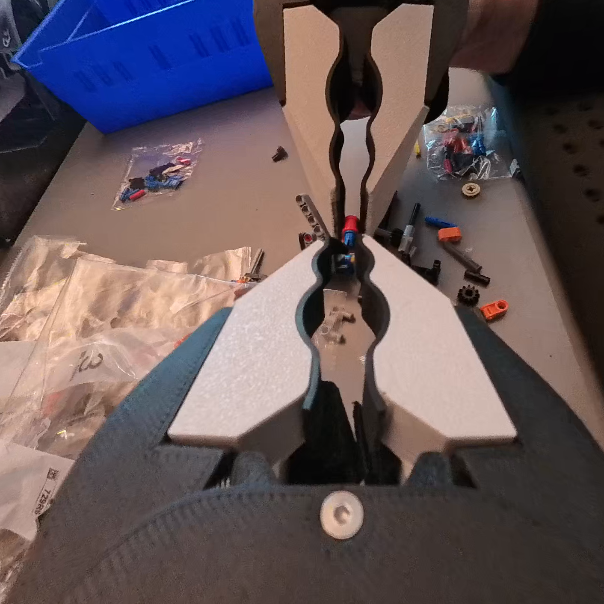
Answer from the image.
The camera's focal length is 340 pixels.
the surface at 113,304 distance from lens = 25 cm.
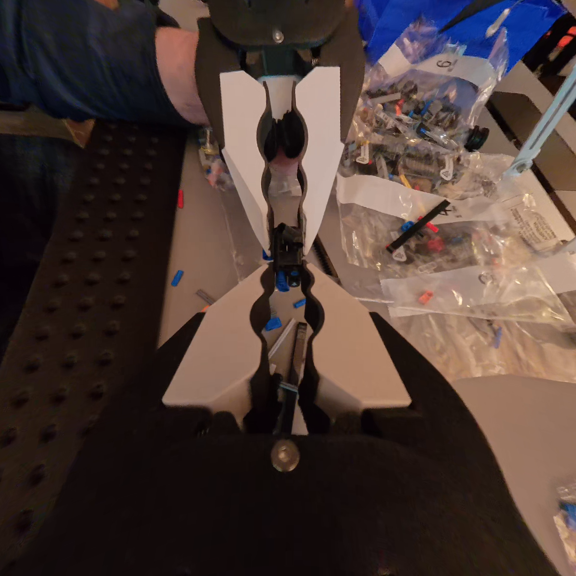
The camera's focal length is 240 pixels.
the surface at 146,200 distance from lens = 24 cm.
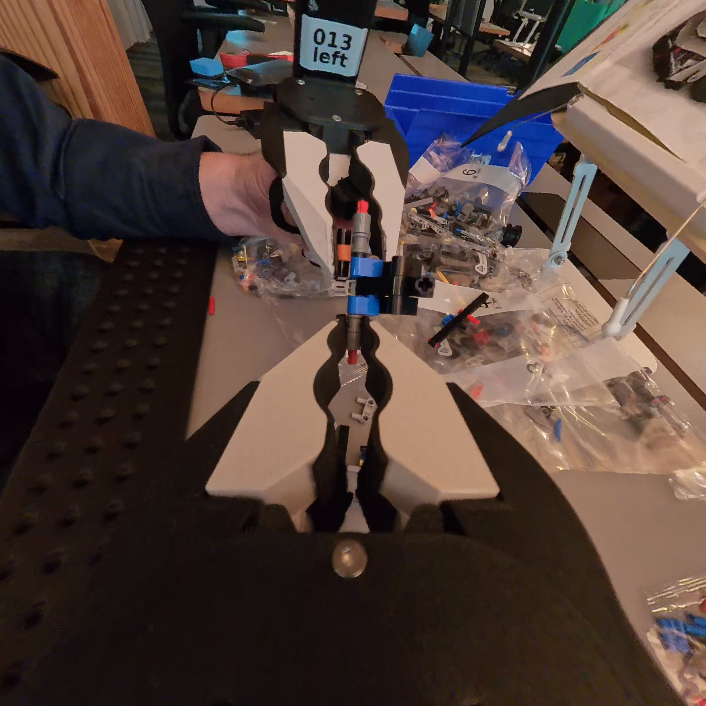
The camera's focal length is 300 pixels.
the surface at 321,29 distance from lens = 18 cm.
